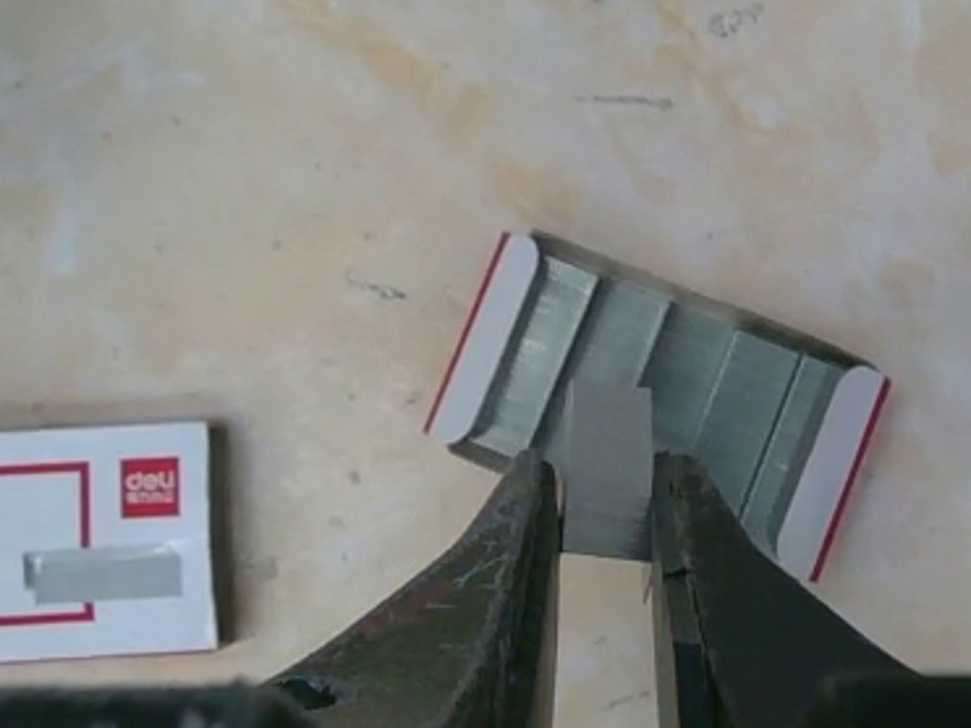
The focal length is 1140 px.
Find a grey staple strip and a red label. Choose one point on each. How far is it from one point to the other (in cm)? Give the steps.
Grey staple strip: pixel (103, 574), depth ≈ 18.8 cm
Red label: pixel (150, 472), depth ≈ 19.0 cm
Difference in the image plane ≈ 1.8 cm
Depth difference = 19.0 − 18.8 = 0.2 cm
Total distance = √(difference in the image plane² + depth difference²) = √(1.8² + 0.2²) = 1.8 cm
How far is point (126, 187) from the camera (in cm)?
20.4
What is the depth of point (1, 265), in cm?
20.2
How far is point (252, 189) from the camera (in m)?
0.205
